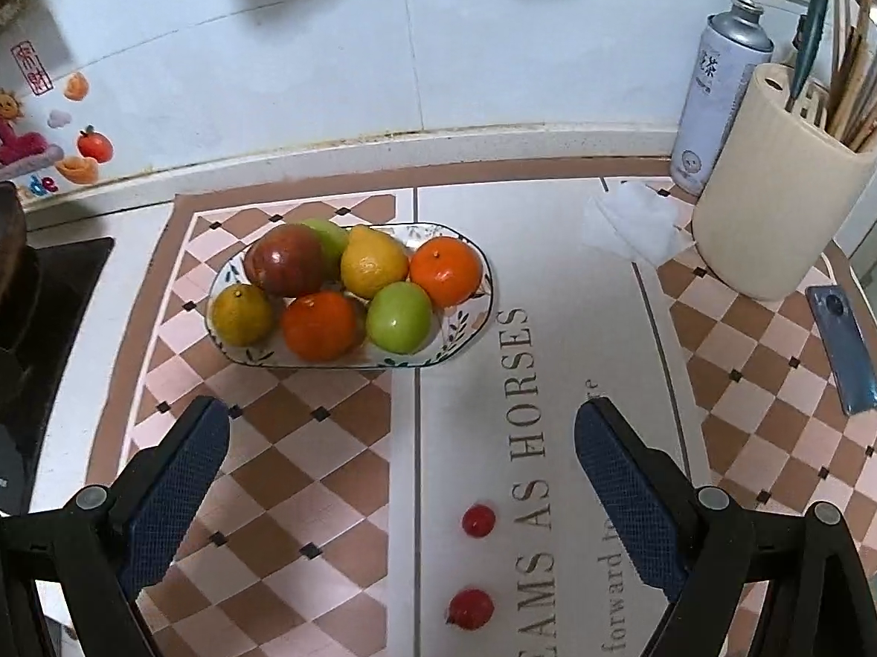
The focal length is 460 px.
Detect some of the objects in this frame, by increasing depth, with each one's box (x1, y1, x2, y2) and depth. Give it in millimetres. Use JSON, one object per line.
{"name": "small red fruit", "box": [446, 588, 495, 631], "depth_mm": 255}
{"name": "small red fruit", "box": [461, 503, 496, 538], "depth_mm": 297}
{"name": "green apple", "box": [366, 282, 433, 355], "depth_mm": 367}
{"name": "dark red apple", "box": [243, 224, 327, 297], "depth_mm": 371}
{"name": "yellow lemon", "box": [341, 225, 409, 300], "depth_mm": 400}
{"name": "oval fruit plate", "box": [206, 223, 494, 369], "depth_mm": 408}
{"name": "green apple", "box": [301, 218, 349, 277], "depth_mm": 429}
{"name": "small red fruit", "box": [77, 125, 114, 164], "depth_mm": 520}

